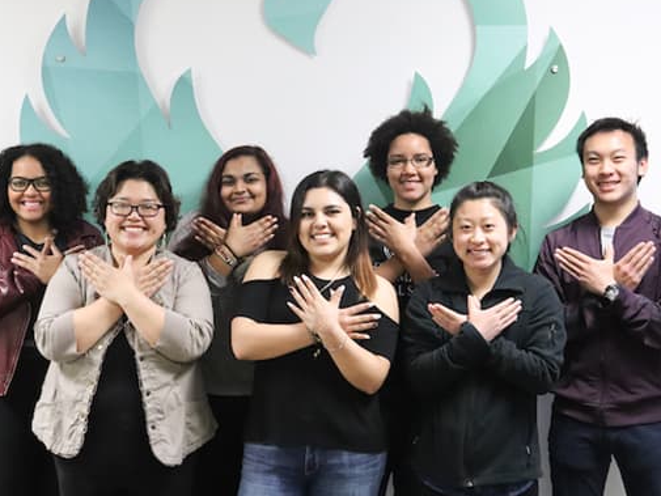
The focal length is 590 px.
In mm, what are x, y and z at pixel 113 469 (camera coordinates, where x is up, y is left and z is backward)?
(-694, 682, -1832)

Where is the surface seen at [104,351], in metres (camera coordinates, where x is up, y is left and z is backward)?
(-0.33, 0.71, -1.84)

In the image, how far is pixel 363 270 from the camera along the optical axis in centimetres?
198

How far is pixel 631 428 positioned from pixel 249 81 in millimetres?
2192

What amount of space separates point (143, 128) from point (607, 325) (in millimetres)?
2193

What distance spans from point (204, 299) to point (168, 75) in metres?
1.31

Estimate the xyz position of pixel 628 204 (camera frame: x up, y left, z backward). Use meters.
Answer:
(0.17, -1.19, -2.36)

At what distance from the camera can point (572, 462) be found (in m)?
2.29

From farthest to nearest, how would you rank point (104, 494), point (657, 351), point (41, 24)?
1. point (41, 24)
2. point (657, 351)
3. point (104, 494)

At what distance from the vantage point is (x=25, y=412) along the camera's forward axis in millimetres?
2227

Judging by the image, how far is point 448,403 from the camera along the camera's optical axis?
6.18 feet

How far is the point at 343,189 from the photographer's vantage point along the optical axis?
1.98 meters

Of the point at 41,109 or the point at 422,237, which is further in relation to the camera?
the point at 41,109

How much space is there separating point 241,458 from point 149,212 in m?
1.06

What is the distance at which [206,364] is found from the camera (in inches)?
91.7

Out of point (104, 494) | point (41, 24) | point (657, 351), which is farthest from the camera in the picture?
point (41, 24)

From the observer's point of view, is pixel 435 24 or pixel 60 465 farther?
pixel 435 24

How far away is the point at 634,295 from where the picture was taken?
211cm

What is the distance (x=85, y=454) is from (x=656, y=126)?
2774mm

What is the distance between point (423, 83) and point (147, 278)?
1.63 m

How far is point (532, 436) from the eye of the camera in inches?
75.1

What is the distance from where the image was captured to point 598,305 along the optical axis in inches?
86.4

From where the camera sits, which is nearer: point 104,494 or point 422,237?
point 104,494
